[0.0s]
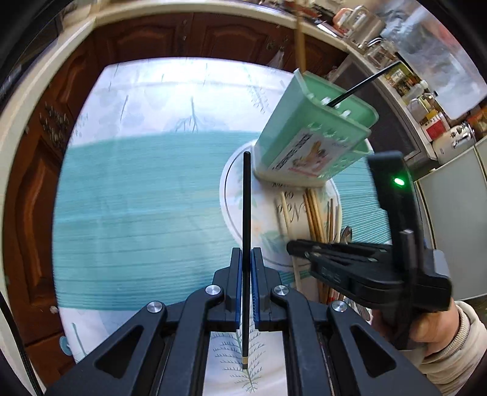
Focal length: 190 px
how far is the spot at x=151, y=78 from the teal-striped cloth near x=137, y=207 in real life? 26.3 cm
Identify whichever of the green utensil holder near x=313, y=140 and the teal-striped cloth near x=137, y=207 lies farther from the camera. the teal-striped cloth
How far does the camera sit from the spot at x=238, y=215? 23.5 cm
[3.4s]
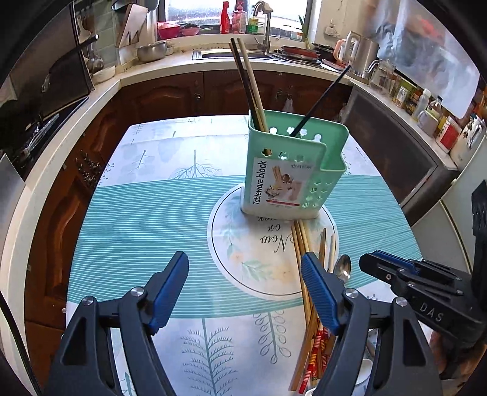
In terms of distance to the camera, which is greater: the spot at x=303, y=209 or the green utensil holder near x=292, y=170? the spot at x=303, y=209
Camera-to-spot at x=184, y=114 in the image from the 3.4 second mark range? 71.5 cm
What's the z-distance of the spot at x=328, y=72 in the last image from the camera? 65.3 cm
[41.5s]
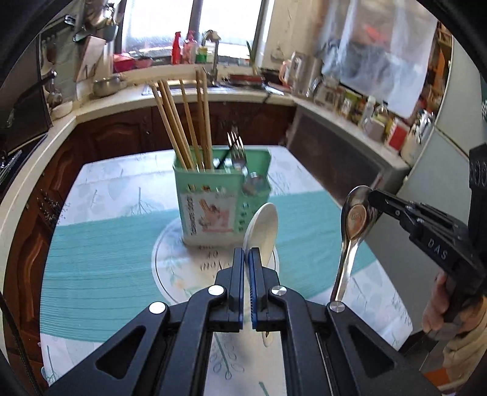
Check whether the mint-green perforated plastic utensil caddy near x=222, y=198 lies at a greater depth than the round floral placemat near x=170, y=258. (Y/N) N
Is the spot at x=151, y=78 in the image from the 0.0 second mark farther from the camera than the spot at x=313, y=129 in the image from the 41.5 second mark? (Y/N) N
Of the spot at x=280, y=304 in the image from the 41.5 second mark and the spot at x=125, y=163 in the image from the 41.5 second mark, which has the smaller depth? the spot at x=280, y=304 in the image from the 41.5 second mark
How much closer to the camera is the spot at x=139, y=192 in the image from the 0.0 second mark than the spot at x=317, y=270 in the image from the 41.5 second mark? 8.6 cm
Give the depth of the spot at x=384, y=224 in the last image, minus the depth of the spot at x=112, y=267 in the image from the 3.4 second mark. 36.6 cm
